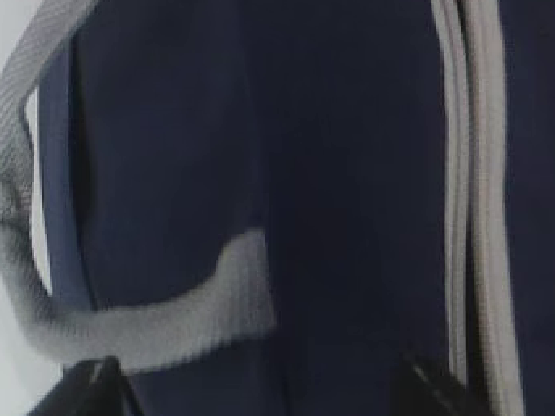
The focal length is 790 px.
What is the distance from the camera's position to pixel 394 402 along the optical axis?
116mm

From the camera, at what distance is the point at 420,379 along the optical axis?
0.353 ft

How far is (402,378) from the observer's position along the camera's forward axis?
111mm

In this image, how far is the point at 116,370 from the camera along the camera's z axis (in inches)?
4.42
